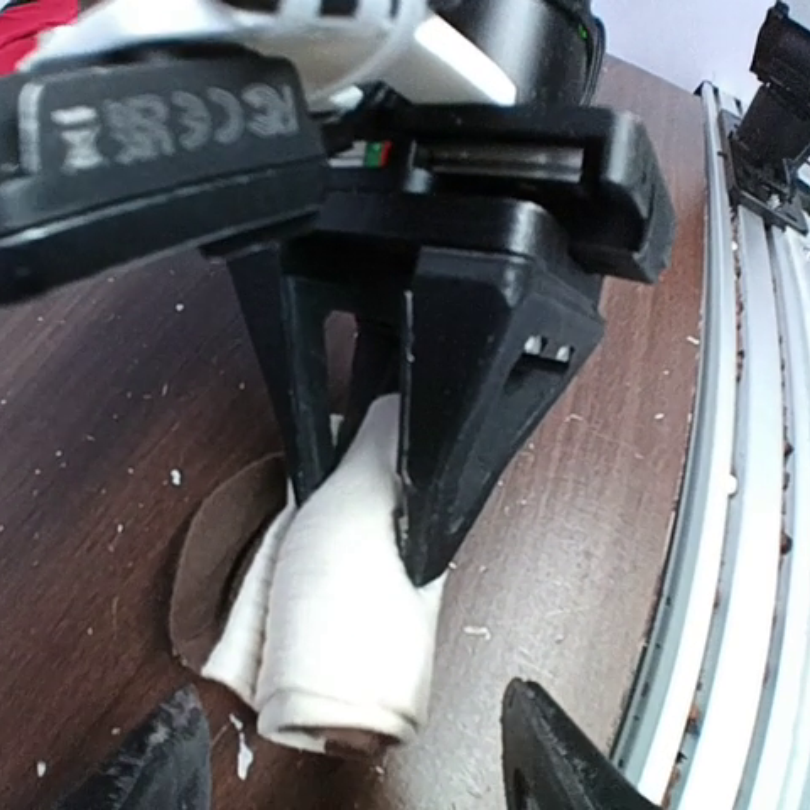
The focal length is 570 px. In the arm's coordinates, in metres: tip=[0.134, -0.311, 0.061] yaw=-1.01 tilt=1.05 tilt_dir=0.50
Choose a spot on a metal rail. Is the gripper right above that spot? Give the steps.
Metal rail: pixel (790, 507)
Where the gripper would land: (351, 714)
Offset right in the image ≈ 0.187 m
Offset up in the image ≈ 0.069 m
Image right, in the arm's axes = (cos(yaw), sin(yaw)) = (cos(-1.01), sin(-1.01)) = (0.532, -0.847)
Image up, in the arm's axes = (-sin(yaw), cos(yaw)) = (0.847, 0.532)
Move = offset right × image right + offset up × image up = 0.187 × (0.532, -0.847) + 0.069 × (0.847, 0.532) = (0.158, -0.122) m
Target = tip + move = (0.134, -0.311) + (0.158, -0.122) = (0.292, -0.433) m
Length of the move = √(0.158² + (-0.122)²) = 0.200 m
Lined up (within 0.02 m)? 0.200 ≥ 0.02, so no
